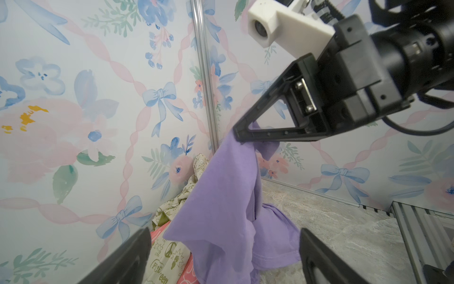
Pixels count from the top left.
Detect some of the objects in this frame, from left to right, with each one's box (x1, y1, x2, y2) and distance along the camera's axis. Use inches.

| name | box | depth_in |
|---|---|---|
| beige patterned cloth | [143, 226, 191, 284] | 13.9 |
| beige patterned cloth | [152, 154, 209, 230] | 20.6 |

